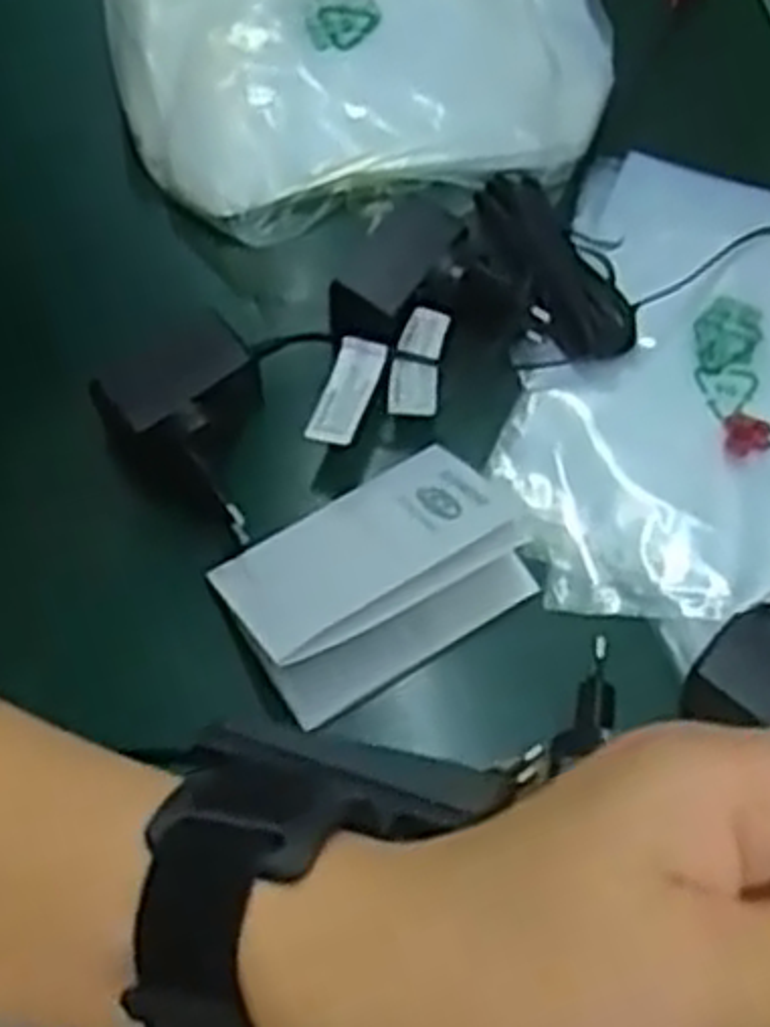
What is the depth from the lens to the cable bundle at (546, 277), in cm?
58.7
